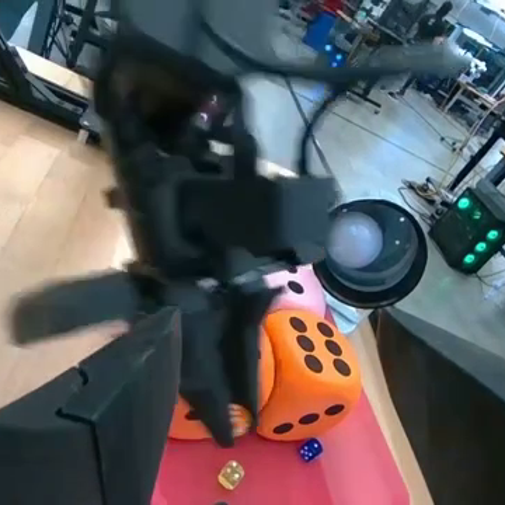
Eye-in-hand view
If the robot's leftward approach in the camera view was meant to end in line with the orange die at [316, 393], which error did it make, overshot or stopped short? -> Overshot.
Which way, left or right, should the view swing so the shot moves off the orange die at [316, 393] and onto the small amber die at [232, 474]? -> Left.
